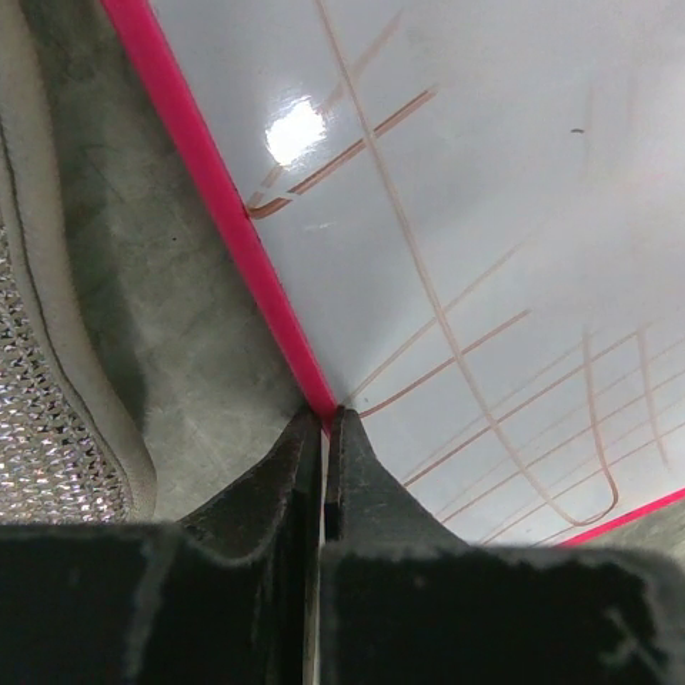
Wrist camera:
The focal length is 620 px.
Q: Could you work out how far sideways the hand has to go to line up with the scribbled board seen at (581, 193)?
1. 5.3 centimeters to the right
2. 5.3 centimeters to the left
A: 1
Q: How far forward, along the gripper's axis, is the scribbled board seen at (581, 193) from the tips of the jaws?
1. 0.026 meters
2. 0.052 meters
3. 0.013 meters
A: 1
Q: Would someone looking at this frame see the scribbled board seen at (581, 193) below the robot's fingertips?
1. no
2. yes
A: 1
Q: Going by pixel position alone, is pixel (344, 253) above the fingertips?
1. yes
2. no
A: 1
